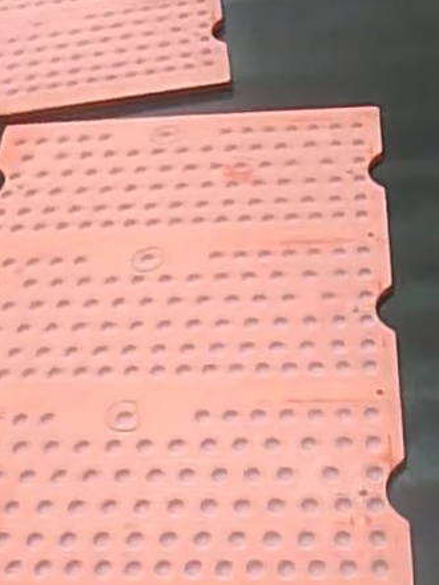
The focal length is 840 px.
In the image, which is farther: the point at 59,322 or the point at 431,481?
the point at 59,322

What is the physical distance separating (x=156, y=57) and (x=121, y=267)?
24.0cm

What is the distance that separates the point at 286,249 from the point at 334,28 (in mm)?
289

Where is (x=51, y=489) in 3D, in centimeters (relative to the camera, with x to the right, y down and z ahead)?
(-9.6, 11.4, 48.5)

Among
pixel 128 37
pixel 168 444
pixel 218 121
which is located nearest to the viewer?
pixel 168 444

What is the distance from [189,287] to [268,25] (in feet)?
1.054

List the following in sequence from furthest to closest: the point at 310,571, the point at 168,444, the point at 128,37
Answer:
the point at 128,37 > the point at 168,444 > the point at 310,571

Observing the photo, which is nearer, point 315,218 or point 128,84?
point 315,218

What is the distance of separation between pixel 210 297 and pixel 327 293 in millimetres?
78

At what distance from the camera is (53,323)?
1.836 ft

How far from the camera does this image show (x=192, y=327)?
21.40 inches

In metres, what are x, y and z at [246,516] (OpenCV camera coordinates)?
(0.015, 0.124, 0.459)

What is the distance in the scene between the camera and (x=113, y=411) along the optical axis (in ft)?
1.674

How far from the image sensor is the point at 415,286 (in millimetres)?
553

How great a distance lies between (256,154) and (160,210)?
0.087m

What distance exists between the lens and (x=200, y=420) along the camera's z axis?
49.8 centimetres

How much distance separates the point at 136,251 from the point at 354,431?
202 mm

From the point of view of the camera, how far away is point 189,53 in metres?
0.724

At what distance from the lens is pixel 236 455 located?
483mm

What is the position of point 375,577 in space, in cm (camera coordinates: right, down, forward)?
(8.1, 14.8, 42.7)

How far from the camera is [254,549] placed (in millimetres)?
448

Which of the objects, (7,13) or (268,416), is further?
(7,13)

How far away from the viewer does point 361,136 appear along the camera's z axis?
2.069ft
